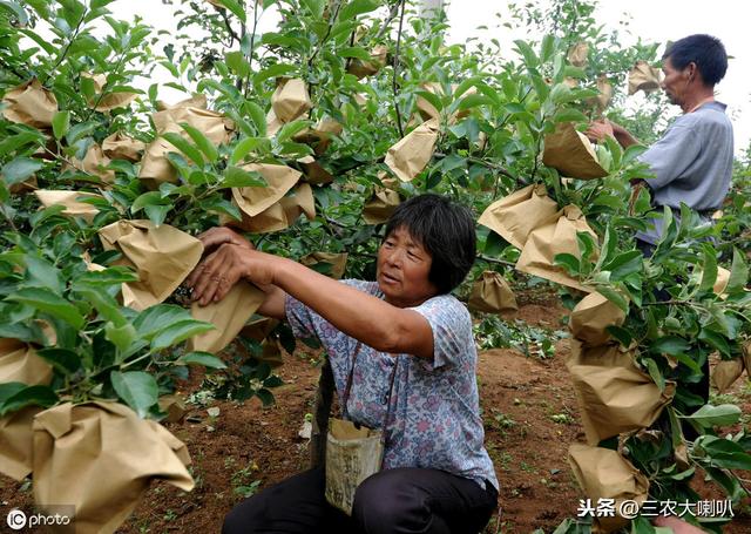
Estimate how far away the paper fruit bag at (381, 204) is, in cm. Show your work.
Opposite edges: (393, 190), (368, 223)
Real size ~ 12.5 cm
Size in pixels = sqrt((393 - 368)**2 + (223 - 190)**2) = 41 px
Focal length ~ 630 px
Depth = focal length * real size / size in pixels = 630 * 12.5 / 41 = 192.1 cm
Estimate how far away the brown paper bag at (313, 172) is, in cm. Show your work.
Opposite edges: (299, 159), (325, 184)
Real size ~ 9.4 cm
Size in pixels = sqrt((325 - 299)**2 + (184 - 159)**2) = 36 px
Depth = focal length * real size / size in pixels = 630 * 9.4 / 36 = 164.5 cm
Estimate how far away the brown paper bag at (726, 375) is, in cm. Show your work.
Opposite edges: (723, 360), (723, 392)
Real size ~ 10.1 cm
Size in pixels = 392 - 360 = 32 px
Depth = focal length * real size / size in pixels = 630 * 10.1 / 32 = 198.8 cm
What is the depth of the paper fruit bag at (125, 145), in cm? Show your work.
Opposite edges: (100, 147), (145, 147)
Real size ~ 11.9 cm
Size in pixels = 145 - 100 = 45 px
Depth = focal length * real size / size in pixels = 630 * 11.9 / 45 = 166.6 cm
